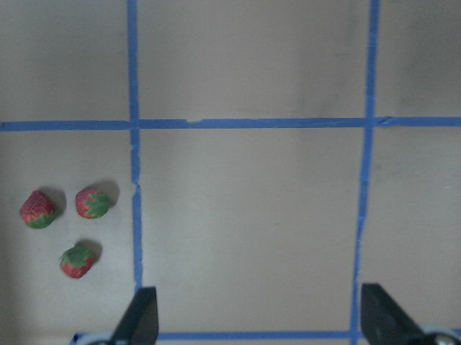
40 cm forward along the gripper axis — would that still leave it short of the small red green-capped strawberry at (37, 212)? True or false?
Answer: False.
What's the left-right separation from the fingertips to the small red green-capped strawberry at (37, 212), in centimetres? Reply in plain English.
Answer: 20.7 cm to the left.
